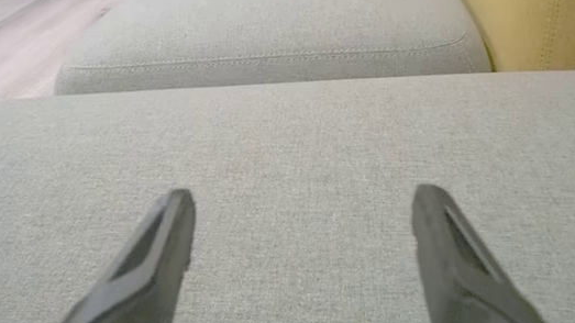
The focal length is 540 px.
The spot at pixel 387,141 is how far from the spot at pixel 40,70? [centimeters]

155.1cm

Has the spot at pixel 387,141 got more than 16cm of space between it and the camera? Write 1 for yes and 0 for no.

1

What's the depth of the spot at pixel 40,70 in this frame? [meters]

1.647m

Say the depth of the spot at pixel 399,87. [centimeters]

44.2cm

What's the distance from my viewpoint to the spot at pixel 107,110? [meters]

0.463m

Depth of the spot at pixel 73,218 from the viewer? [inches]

12.5in

